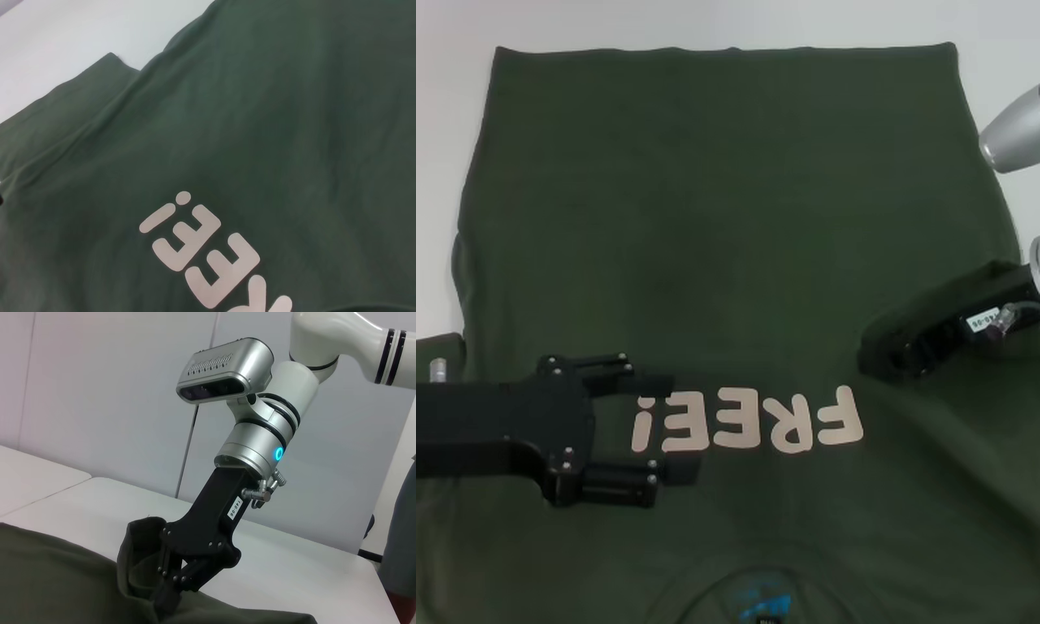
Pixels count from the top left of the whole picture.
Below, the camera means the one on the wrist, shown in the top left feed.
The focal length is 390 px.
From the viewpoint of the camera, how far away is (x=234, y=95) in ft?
1.281

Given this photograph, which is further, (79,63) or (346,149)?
(79,63)

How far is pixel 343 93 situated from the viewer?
35.2 centimetres

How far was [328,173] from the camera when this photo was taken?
30.8 centimetres

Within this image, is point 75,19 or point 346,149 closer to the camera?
point 346,149

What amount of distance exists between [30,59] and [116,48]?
135mm

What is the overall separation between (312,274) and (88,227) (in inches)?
7.71

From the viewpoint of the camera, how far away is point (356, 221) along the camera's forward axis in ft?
0.918

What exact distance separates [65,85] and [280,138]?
289mm

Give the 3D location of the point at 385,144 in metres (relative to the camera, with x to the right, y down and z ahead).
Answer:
(0.136, -0.011, 0.310)

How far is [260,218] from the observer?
1.001 feet

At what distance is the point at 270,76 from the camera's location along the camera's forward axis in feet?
1.286

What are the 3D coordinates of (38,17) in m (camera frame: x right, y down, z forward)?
(-0.267, -0.216, 0.613)

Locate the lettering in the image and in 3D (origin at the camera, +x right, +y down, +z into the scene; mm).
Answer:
[211,255], at (0, 74, 301)

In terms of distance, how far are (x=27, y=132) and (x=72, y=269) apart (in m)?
0.202

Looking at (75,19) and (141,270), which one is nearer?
(141,270)

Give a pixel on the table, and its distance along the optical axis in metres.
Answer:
(78, 27), 0.562 metres

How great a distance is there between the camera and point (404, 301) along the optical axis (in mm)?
242

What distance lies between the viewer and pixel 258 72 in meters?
0.400
